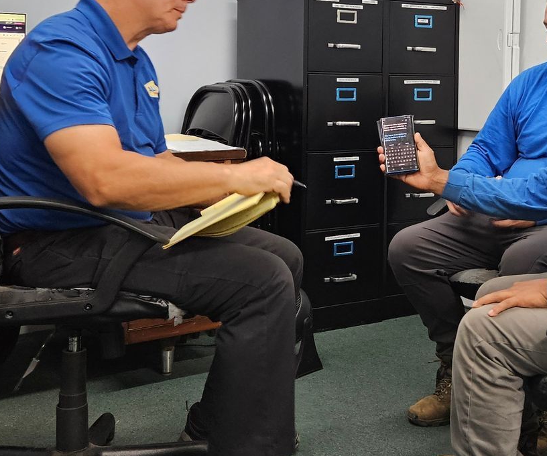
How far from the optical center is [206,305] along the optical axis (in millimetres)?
1895

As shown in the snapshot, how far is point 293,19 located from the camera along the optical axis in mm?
3261

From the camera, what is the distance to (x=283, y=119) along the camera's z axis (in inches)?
133

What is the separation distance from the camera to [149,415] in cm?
266

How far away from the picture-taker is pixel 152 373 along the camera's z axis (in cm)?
303

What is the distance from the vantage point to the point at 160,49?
3588mm

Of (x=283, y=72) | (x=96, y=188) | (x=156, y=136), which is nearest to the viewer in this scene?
(x=96, y=188)

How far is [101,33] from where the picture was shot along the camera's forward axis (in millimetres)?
1968

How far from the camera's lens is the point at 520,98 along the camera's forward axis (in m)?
2.53

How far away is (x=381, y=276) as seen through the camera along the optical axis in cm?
352

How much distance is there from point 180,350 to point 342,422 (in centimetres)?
84

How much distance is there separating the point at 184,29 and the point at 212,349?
4.15 feet

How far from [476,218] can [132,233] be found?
3.16 ft

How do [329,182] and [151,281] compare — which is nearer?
[151,281]

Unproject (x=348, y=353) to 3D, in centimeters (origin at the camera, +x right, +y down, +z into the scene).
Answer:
(26, 42, 314)

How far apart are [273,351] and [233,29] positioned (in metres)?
2.16

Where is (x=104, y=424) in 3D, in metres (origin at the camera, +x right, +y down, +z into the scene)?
(-0.40, 0.48, 2.40)

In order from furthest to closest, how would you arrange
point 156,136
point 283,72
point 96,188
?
point 283,72, point 156,136, point 96,188

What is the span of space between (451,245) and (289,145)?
1124 mm

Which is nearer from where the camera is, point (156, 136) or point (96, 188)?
point (96, 188)

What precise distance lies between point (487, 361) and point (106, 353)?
32.5 inches

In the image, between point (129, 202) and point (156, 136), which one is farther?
point (156, 136)

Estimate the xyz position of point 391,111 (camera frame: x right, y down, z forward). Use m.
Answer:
(0.45, -0.45, 3.46)
